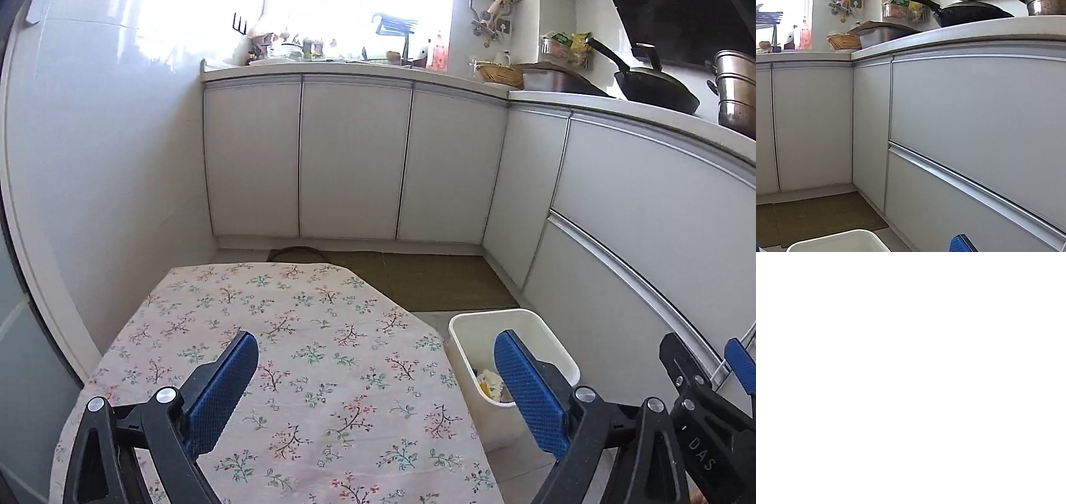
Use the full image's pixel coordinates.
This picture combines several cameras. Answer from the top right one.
<question>Give me the difference in range between the brown mat @ column 820, row 214 and the wok @ column 967, row 10, the first being farther. (Unit: mm) A rough figure will do.</question>
<answer>Seen from the camera, the brown mat @ column 820, row 214 lies further off than the wok @ column 967, row 10 by about 244 mm.</answer>
<question>The wok @ column 967, row 10 is how far from the brown mat @ column 820, row 214? (Unit: mm) A rough figure will do.</question>
<answer>Taking depth into account, the brown mat @ column 820, row 214 and the wok @ column 967, row 10 are 1092 mm apart.</answer>
<question>Find the depth of the point at column 777, row 250. (Unit: mm) A rough figure will do.</question>
<answer>By my estimate, the point at column 777, row 250 is 718 mm from the camera.</answer>
<question>Report the depth value at the point at column 1044, row 231. (Unit: mm) A rough figure will do.</question>
<answer>The camera sees the point at column 1044, row 231 at a depth of 377 mm.</answer>
<question>Could you check which is nearer to the camera, the point at column 774, row 239 or the point at column 1032, row 211?</question>
<answer>Of the point at column 1032, row 211 and the point at column 774, row 239, the one nearer the lens is the point at column 1032, row 211.</answer>
<question>From this vantage point, how far off is the point at column 789, row 243? (Unit: mm) A rough figure will do.</question>
<answer>The distance from the camera to the point at column 789, row 243 is 767 mm.</answer>
<question>Compute the depth of the point at column 957, row 121 in camera coordinates. (Unit: mm) A rough figure will do.</question>
<answer>From where the picture was taken, the point at column 957, row 121 is about 595 mm away.</answer>
<question>Quick check: how far is the point at column 789, row 243 from the point at column 957, row 121? (Unit: mm) A rough figure will do.</question>
<answer>Measured point to point, the point at column 789, row 243 and the point at column 957, row 121 are 776 mm apart.</answer>
